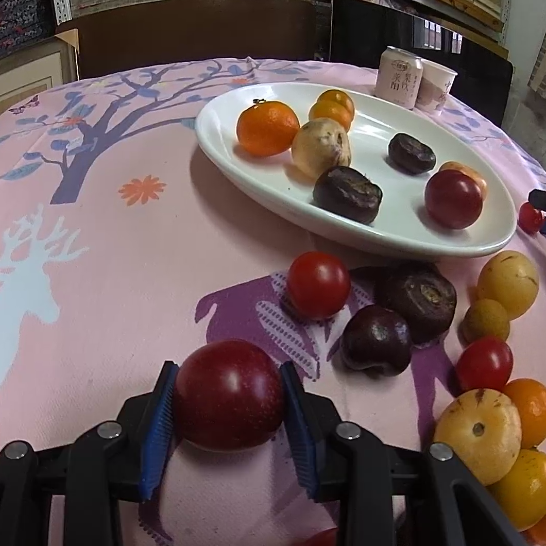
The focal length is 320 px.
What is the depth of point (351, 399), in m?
0.122
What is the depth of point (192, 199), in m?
0.199
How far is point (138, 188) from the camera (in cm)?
20.8
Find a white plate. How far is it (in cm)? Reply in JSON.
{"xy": [399, 220], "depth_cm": 18.0}
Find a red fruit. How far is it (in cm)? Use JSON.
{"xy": [227, 401], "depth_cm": 9.6}
